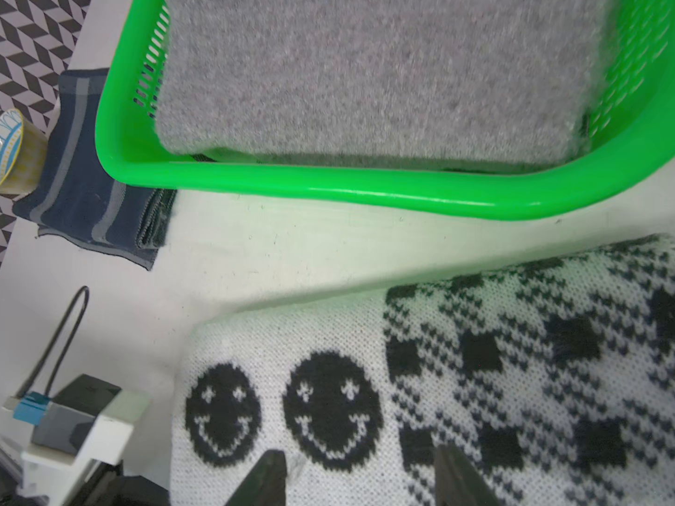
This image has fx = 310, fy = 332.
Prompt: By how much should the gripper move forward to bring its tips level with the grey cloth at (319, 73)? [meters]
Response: Ignoring sideways offset, the grey cloth at (319, 73) is ahead of the fingertips along the gripper's pointing direction by 0.161 m.

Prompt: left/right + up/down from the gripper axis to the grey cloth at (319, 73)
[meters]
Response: The in-plane displacement from the gripper axis to the grey cloth at (319, 73) amounts to 0.010 m to the left and 0.105 m up.

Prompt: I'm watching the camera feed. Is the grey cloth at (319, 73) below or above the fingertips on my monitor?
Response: The grey cloth at (319, 73) appears above the fingertips in the picture.

